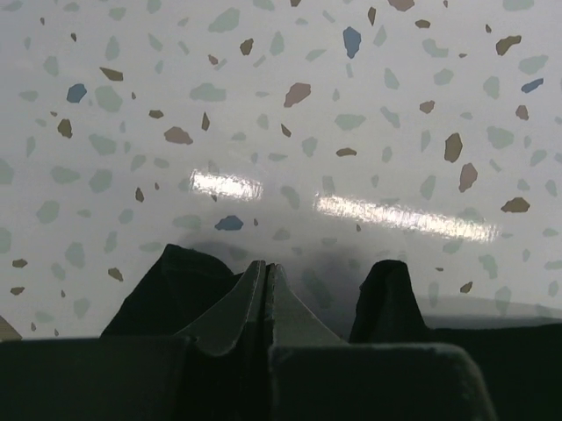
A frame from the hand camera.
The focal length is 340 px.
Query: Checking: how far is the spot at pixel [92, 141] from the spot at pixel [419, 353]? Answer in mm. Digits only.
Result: 270
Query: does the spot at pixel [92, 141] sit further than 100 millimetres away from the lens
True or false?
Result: True
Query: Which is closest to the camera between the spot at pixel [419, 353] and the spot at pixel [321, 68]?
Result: spot at pixel [419, 353]
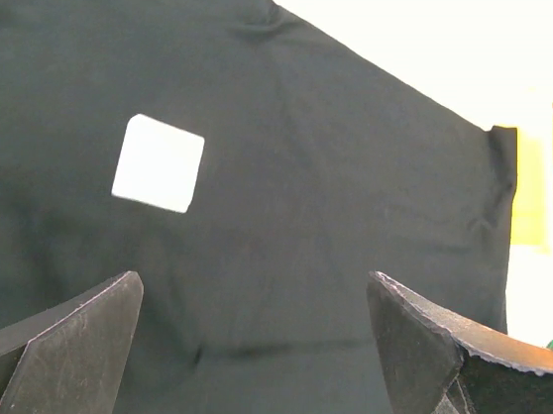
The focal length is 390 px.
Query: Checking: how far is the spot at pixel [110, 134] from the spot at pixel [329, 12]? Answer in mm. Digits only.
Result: 226
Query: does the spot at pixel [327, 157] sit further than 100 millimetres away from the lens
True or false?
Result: True
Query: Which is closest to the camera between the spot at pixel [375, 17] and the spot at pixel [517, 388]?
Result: spot at pixel [517, 388]
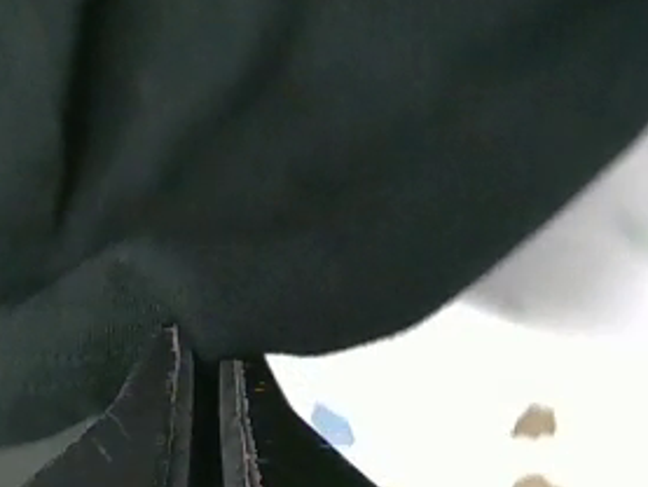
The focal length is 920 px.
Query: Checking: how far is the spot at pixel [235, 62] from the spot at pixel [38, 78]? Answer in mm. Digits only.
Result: 51
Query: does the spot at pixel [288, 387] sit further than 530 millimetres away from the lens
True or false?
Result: False
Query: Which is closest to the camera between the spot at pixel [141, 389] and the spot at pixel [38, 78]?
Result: spot at pixel [141, 389]
